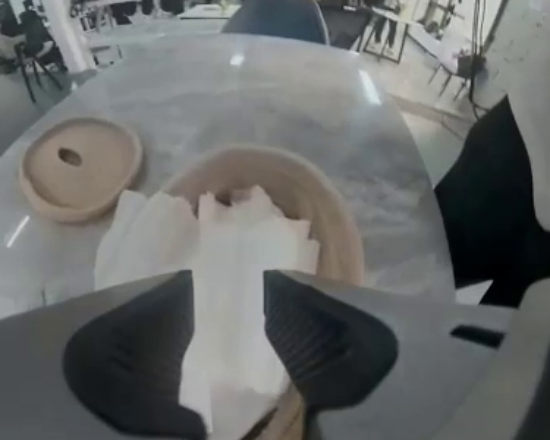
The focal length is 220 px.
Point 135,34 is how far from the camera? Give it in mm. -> 1397 mm.
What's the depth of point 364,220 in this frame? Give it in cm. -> 25.2 cm.
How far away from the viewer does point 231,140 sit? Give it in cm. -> 28.8 cm.
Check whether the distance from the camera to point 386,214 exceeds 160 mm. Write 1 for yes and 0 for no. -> 1
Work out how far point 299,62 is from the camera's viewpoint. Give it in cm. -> 44.9 cm.
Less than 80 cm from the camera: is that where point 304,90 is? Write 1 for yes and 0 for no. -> 1
